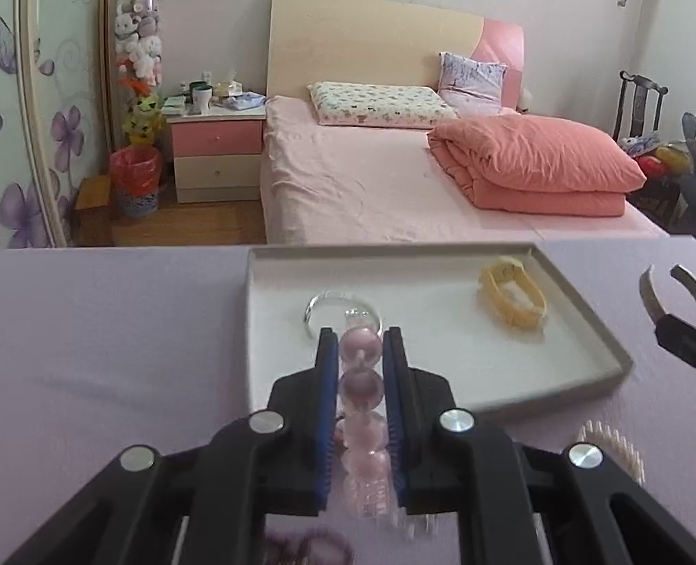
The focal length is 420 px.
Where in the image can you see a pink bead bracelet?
(360, 395)

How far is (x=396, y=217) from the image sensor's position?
1.173 metres

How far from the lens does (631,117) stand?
6.936ft

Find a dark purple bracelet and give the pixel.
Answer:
(305, 553)

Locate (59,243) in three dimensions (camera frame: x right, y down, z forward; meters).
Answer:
(-1.146, -0.122, 1.385)

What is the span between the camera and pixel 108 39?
5.241 ft

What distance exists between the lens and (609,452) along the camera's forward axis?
0.911 ft

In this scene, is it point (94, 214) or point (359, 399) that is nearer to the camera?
point (359, 399)

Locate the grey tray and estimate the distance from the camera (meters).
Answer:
(612, 347), 0.342 meters

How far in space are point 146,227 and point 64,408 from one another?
5.503ft

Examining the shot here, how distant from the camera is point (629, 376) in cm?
34.7

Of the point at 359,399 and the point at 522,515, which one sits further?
the point at 359,399

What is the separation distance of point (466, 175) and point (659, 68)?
2224mm

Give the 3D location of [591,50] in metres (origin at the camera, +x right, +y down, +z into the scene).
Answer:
(1.689, -1.566, 2.229)

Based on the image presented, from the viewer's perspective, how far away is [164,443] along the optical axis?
0.863 ft

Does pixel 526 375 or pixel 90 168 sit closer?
pixel 526 375

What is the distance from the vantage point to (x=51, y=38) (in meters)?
1.091

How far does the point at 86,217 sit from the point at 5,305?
54.57 inches

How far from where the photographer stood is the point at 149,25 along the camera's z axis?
5.010 feet

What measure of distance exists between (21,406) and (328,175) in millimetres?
1205
